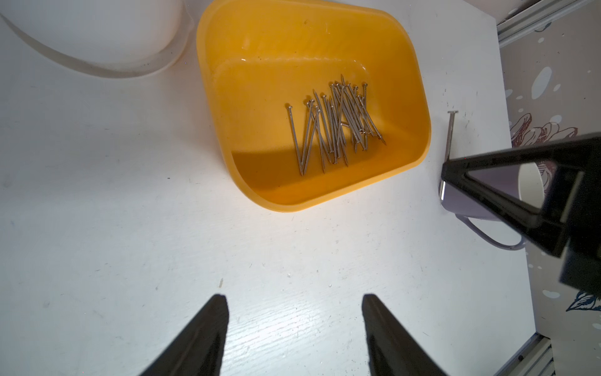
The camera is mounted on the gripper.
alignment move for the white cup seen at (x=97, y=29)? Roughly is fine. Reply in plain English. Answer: Needs 110 millimeters left and 107 millimeters up to point at the white cup seen at (x=97, y=29).
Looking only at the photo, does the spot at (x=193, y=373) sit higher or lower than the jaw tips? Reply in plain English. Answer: In the photo, the spot at (x=193, y=373) appears lower than the jaw tips.
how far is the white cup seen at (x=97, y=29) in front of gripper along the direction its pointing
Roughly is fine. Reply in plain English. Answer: Around 76 millimeters forward.
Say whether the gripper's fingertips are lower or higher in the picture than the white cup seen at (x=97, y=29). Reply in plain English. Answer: In the picture, the gripper's fingertips appear lower than the white cup seen at (x=97, y=29).
